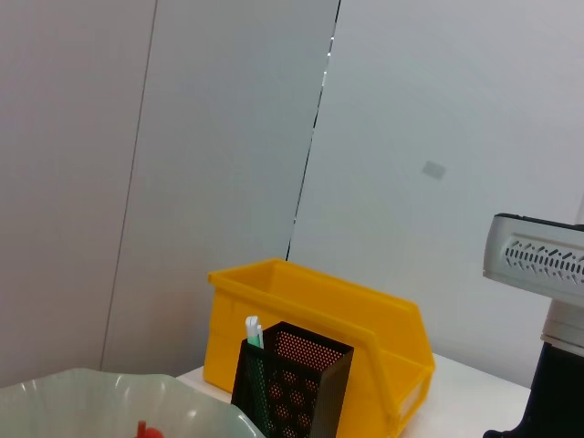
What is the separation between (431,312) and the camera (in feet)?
2.756

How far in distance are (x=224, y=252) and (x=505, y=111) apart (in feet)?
1.418

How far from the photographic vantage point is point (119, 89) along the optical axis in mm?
495

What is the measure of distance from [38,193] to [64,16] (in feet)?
0.456

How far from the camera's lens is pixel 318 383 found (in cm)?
40.4

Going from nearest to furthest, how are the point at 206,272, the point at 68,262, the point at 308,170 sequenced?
the point at 68,262
the point at 206,272
the point at 308,170

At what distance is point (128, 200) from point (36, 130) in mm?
125

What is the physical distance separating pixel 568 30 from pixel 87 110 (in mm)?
621

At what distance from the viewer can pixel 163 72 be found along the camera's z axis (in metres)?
0.541

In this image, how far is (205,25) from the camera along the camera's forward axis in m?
0.579

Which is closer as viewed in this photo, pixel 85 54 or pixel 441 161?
pixel 85 54

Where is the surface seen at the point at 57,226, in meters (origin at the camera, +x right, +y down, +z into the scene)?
(-0.192, 0.005, 0.474)

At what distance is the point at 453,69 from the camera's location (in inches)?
31.36

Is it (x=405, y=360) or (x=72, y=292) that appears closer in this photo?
(x=72, y=292)

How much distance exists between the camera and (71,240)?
1.610ft

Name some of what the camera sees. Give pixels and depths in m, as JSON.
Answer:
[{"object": "pen holder", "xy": [292, 379], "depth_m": 0.414}, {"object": "trash can", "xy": [318, 315], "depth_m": 0.500}]

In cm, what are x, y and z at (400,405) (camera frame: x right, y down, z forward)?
(10.0, 16.1, 48.8)

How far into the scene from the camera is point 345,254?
34.78 inches
